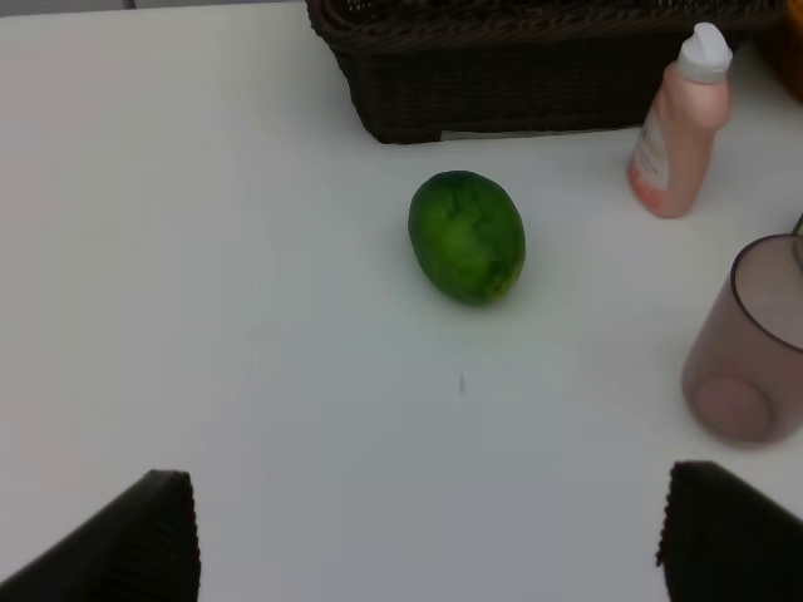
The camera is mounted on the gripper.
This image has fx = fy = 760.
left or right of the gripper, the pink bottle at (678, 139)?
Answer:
Right
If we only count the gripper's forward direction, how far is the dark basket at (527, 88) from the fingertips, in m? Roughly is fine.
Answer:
0.41 metres
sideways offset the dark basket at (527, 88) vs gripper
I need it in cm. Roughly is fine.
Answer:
Right 8 centimetres
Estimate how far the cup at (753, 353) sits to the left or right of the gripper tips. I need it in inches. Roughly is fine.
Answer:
Right 6 inches
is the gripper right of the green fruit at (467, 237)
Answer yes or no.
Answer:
No
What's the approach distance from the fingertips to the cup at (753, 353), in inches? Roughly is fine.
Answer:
8 inches
